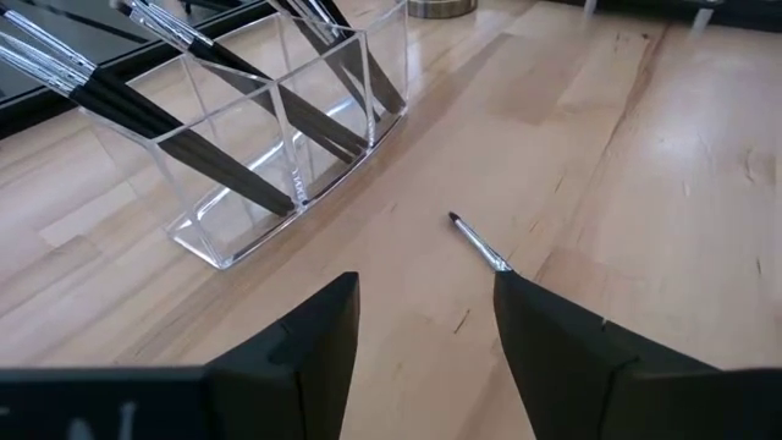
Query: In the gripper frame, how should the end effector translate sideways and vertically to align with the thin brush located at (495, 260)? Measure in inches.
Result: Right by 1.6 inches / down by 1.2 inches
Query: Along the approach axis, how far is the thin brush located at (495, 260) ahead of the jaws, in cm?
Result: ~8.4 centimeters
